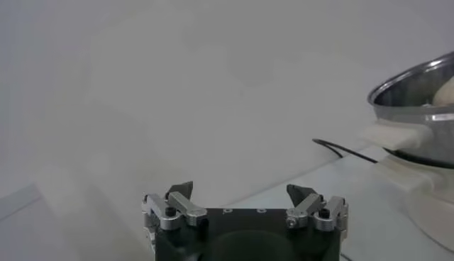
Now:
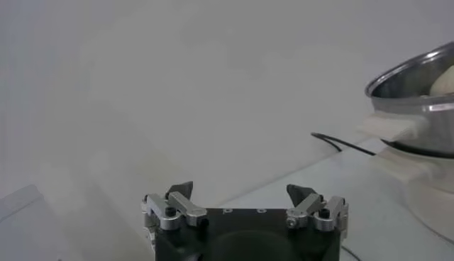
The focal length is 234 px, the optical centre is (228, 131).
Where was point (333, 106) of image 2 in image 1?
[335, 112]
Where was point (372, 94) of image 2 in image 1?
[374, 102]
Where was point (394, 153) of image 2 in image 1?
[396, 162]
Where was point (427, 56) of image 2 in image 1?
[430, 64]
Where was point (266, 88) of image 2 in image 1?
[268, 92]
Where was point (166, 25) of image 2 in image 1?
[170, 28]
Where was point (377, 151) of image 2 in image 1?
[379, 159]
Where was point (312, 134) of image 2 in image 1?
[313, 140]
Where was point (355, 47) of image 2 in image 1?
[357, 53]
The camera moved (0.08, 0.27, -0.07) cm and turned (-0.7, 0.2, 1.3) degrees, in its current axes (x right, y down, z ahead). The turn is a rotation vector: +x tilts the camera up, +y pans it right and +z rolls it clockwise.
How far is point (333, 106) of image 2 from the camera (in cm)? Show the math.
Match in image 1: (335, 112)
Lens distortion: small
Without the rotation = (335, 112) rotated by (0.7, -0.2, -1.3) degrees = (334, 107)
Disparity in x = 334 - 333 = 1 px, too small to triangulate
Depth ≈ 66.9 cm
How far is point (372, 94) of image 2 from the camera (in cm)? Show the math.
Match in image 1: (374, 102)
Lens distortion: small
Without the rotation = (374, 102) rotated by (0.7, -0.2, -1.3) degrees = (372, 96)
Disparity in y = 96 - 94 = 2 px, too small to triangulate
Depth ≈ 36.1 cm
